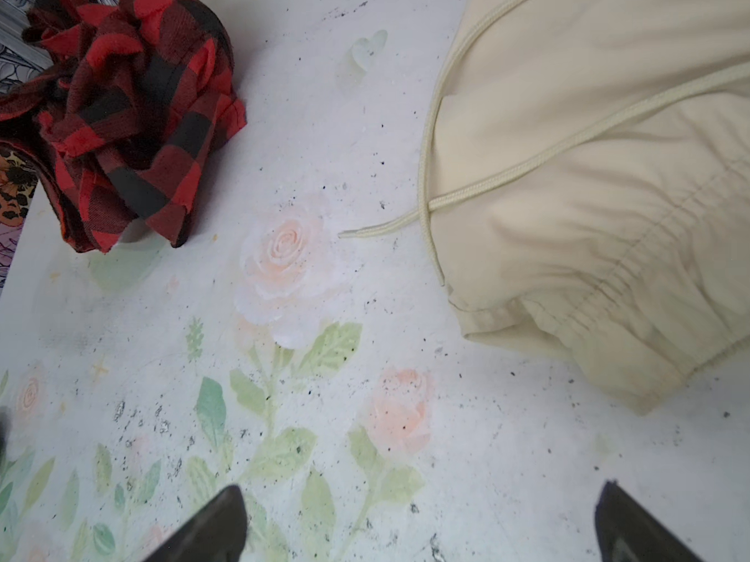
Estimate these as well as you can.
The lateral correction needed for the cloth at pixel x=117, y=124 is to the left.
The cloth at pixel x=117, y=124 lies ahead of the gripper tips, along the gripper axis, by 0.254 m.
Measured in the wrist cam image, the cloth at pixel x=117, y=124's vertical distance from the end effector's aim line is 0.064 m up.
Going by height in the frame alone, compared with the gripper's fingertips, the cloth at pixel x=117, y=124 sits higher.
